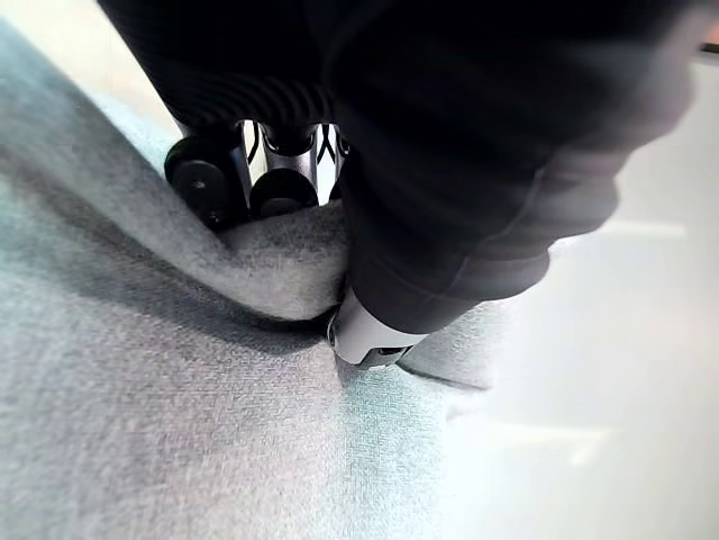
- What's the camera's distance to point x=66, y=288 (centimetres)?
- I'd say 10.5 centimetres.
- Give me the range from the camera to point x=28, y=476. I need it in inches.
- Close to 3.4 inches.
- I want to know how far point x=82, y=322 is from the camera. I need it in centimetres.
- The depth is 10.3 centimetres.
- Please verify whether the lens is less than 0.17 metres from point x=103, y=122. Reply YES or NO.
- YES
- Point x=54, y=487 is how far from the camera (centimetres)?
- It's roughly 8.9 centimetres from the lens.
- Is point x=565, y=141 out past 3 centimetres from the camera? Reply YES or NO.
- YES
